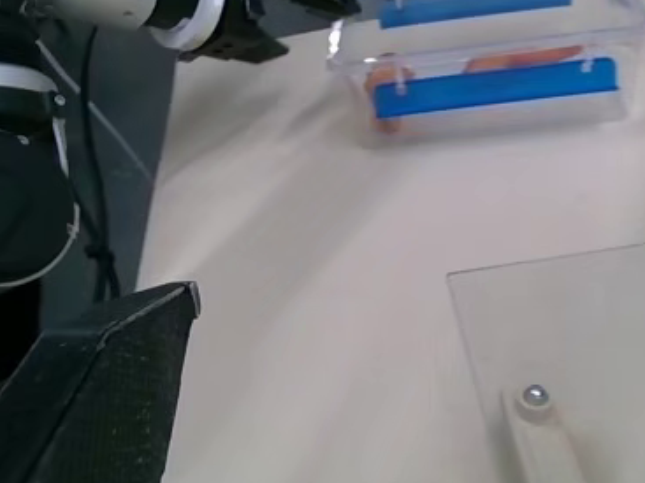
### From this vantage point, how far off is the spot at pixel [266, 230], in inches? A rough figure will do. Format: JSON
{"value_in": 17}

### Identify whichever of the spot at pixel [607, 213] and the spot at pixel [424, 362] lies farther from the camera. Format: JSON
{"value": "spot at pixel [607, 213]"}

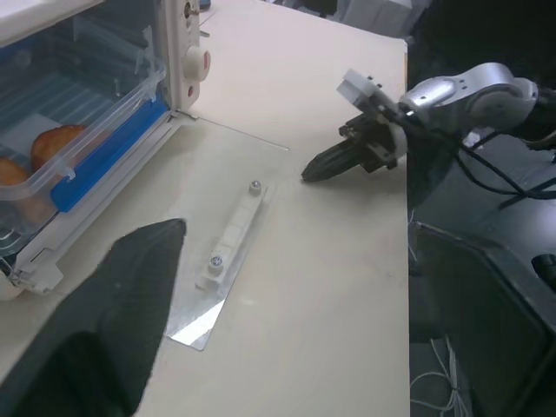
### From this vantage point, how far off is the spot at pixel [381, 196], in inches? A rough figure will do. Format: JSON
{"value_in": 15}

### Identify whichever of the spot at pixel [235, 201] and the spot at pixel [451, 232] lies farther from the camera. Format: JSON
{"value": "spot at pixel [235, 201]"}

